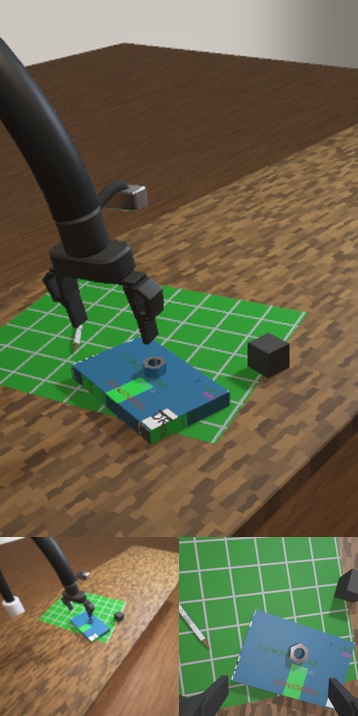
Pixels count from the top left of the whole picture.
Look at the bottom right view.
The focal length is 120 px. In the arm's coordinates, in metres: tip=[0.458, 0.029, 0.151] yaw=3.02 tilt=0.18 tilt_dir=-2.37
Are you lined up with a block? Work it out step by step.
Block: pixel (353, 586)
Where the gripper would land: (274, 668)
Error right in the image ≈ 0.116 m
Error up in the image ≈ 0.128 m
Image right, in the arm's axes = (cos(yaw), sin(yaw)) = (cos(3.02), sin(3.02)) = (-0.993, 0.121)
Image up, in the arm's axes = (-sin(yaw), cos(yaw)) = (-0.121, -0.993)
Move = error right × image right + error up × image up = 0.116 × (-0.993, 0.121) + 0.128 × (-0.121, -0.993) = (-0.131, -0.113) m
Goal = tip + move = (0.458, 0.029) + (-0.131, -0.113) = (0.327, -0.084) m
Length of the move = √((-0.131)² + (-0.113)²) = 0.173 m
Lined up (within 0.02 m)? 0.173 ≥ 0.02, so no
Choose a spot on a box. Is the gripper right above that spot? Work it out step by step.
Box: pixel (282, 672)
Where the gripper would land: (274, 668)
Error right in the image ≈ 0.014 m
Error up in the image ≈ -0.005 m
Image right, in the arm's axes = (cos(yaw), sin(yaw)) = (cos(3.02), sin(3.02)) = (-0.993, 0.121)
Image up, in the arm's axes = (-sin(yaw), cos(yaw)) = (-0.121, -0.993)
Move = error right × image right + error up × image up = 0.014 × (-0.993, 0.121) + (-0.005) × (-0.121, -0.993) = (-0.013, 0.007) m
Goal = tip + move = (0.458, 0.029) + (-0.013, 0.007) = (0.445, 0.036) m
Length of the move = √((-0.013)² + 0.007²) = 0.015 m
Lined up (within 0.02 m)? 0.015 < 0.02, so yes
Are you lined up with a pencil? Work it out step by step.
Pencil: pixel (183, 613)
Where the gripper would land: (274, 668)
Error right in the image ≈ -0.140 m
Error up in the image ≈ 0.081 m
Image right, in the arm's axes = (cos(yaw), sin(yaw)) = (cos(3.02), sin(3.02)) = (-0.993, 0.121)
Image up, in the arm's axes = (-sin(yaw), cos(yaw)) = (-0.121, -0.993)
Move = error right × image right + error up × image up = -0.140 × (-0.993, 0.121) + 0.081 × (-0.121, -0.993) = (0.129, -0.097) m
Goal = tip + move = (0.458, 0.029) + (0.129, -0.097) = (0.587, -0.068) m
Length of the move = √(0.129² + (-0.097)²) = 0.161 m
Lined up (within 0.02 m)? 0.161 ≥ 0.02, so no
